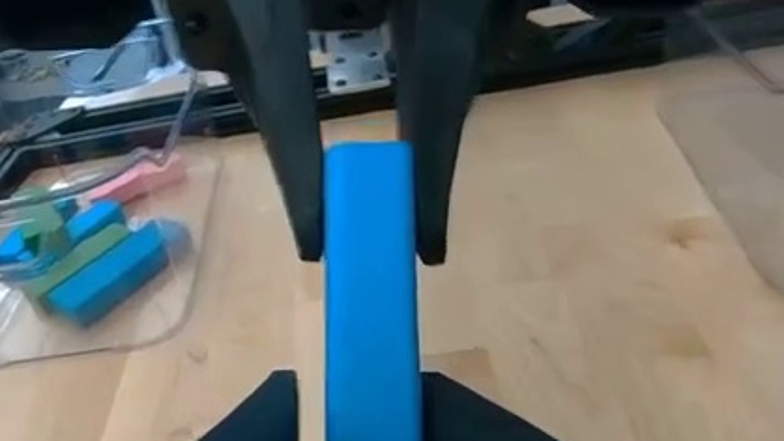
depth reading for the long blue block at (375,335) ... 0.095 meters.
TCP correction for the long blue block at (375,335) ... Right 0.001 meters / up 0.018 meters.
